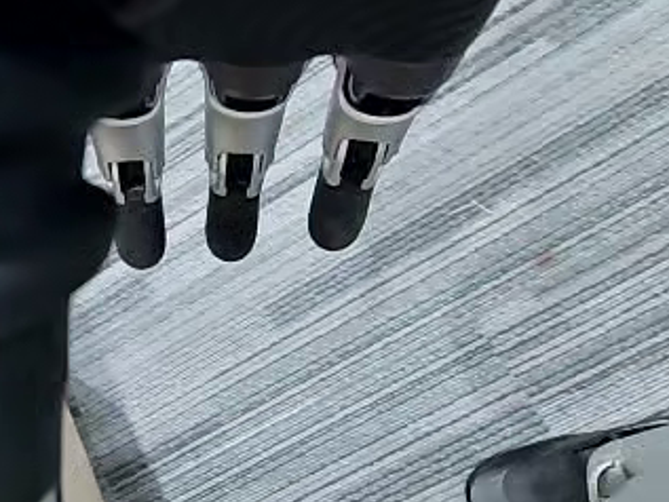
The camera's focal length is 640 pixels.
Question: Please estimate how far point (254, 429) lies from point (372, 146). Give it in cm. Answer in JSON.
Answer: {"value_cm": 49.0}

Question: Please estimate how far point (566, 469) lies from point (501, 471). Give it in cm. Answer in JSON.
Answer: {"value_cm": 5.0}

Question: Please estimate how far point (142, 368) lies from point (534, 498). Give it in cm. Answer in JSON.
Answer: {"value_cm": 37.3}

Question: Distance of point (663, 401) from the lens? Give it in cm. Answer in JSON.
Answer: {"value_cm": 56.4}

Question: What's the camera's distance to point (501, 471)? Give it in cm. Answer in JSON.
Answer: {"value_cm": 55.6}

